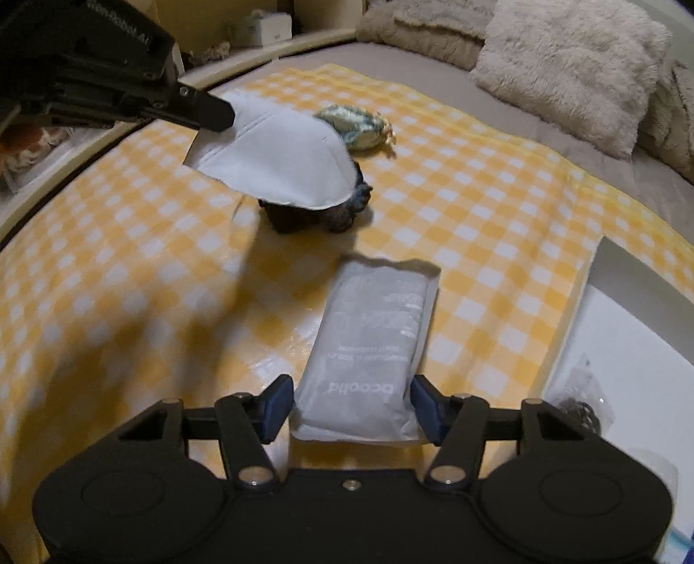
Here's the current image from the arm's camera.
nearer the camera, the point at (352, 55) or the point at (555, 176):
The point at (555, 176).
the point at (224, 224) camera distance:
26.9 centimetres.
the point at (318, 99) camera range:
43.7 centimetres.
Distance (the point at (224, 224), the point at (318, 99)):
28.6 centimetres.
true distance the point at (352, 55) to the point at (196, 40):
39.5 centimetres.
